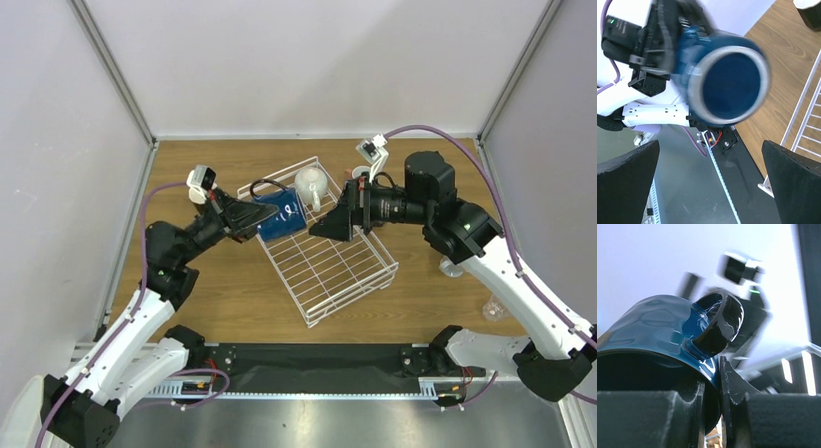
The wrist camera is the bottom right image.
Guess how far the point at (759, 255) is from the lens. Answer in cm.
approx. 78.8 cm
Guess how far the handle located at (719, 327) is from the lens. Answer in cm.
approx. 9.0 cm
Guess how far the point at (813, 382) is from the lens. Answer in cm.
approx. 332.1 cm
